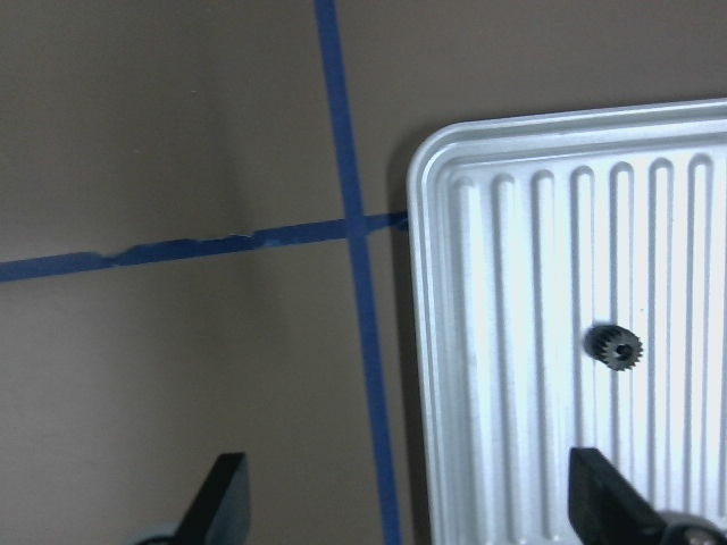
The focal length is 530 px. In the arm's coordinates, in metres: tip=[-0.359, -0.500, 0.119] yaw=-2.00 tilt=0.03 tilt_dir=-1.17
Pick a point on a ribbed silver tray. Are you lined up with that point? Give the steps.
Ribbed silver tray: pixel (561, 224)
Going straight down, the gripper lands at: (384, 361)
Error right in the picture ≈ 0.092 m
Error up in the picture ≈ 0.071 m
Picture right, in the arm's axes = (cos(yaw), sin(yaw)) = (cos(-2.00), sin(-2.00)) = (-0.416, -0.909)
Picture up, in the arm's axes = (-sin(yaw), cos(yaw)) = (0.909, -0.416)
Move = error right × picture right + error up × picture up = 0.092 × (-0.416, -0.909) + 0.071 × (0.909, -0.416) = (0.026, -0.113) m
Target = tip + move = (-0.359, -0.500) + (0.026, -0.113) = (-0.333, -0.613) m
Length of the move = √(0.026² + (-0.113)²) = 0.116 m
Lined up (within 0.02 m)? 0.116 ≥ 0.02, so no
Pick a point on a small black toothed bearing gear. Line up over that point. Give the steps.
Small black toothed bearing gear: pixel (611, 345)
Going straight down, the gripper lands at: (384, 361)
Error right in the picture ≈ 0.116 m
Error up in the picture ≈ 0.008 m
Picture right, in the arm's axes = (cos(yaw), sin(yaw)) = (cos(-2.00), sin(-2.00)) = (-0.416, -0.909)
Picture up, in the arm's axes = (-sin(yaw), cos(yaw)) = (0.909, -0.416)
Move = error right × picture right + error up × picture up = 0.116 × (-0.416, -0.909) + 0.008 × (0.909, -0.416) = (-0.041, -0.109) m
Target = tip + move = (-0.359, -0.500) + (-0.041, -0.109) = (-0.400, -0.609) m
Length of the move = √((-0.041)² + (-0.109)²) = 0.116 m
Lined up before moving (within 0.02 m)? 0.116 ≥ 0.02, so no
